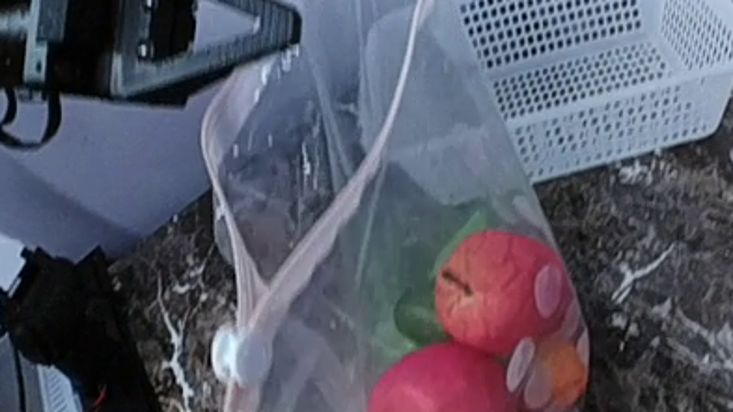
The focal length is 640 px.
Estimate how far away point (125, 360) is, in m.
0.56
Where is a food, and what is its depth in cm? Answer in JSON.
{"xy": [502, 289], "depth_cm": 29.3}
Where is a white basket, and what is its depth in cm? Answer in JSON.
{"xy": [614, 51], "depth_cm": 69.8}
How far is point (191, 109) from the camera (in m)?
0.74
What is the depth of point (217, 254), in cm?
64.9
